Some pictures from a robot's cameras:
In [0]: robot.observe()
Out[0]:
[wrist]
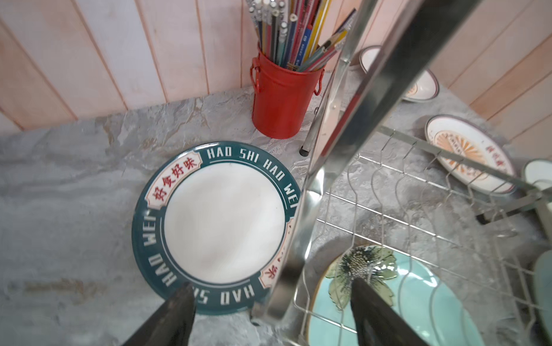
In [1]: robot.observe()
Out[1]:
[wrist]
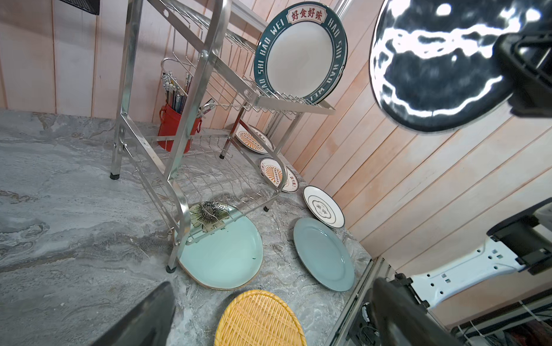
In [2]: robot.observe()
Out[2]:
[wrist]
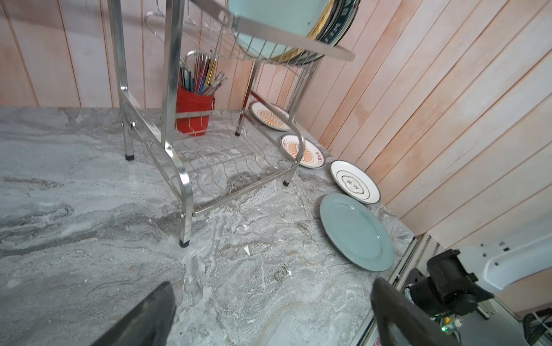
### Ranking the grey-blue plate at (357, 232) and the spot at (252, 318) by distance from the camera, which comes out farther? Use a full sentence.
From the camera's viewpoint, the farther of the grey-blue plate at (357, 232) and the spot at (252, 318) is the grey-blue plate at (357, 232).

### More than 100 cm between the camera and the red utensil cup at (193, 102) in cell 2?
No

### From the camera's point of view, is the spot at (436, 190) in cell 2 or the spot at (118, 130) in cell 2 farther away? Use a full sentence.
Between the spot at (118, 130) in cell 2 and the spot at (436, 190) in cell 2, the one lying at greater depth is the spot at (436, 190) in cell 2.

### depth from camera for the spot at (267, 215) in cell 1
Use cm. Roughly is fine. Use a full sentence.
The camera is separated from the spot at (267, 215) in cell 1 by 60 cm.

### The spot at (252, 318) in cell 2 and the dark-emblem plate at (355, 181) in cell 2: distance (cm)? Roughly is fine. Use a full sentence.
The segment joining the spot at (252, 318) in cell 2 and the dark-emblem plate at (355, 181) in cell 2 has a length of 57 cm.

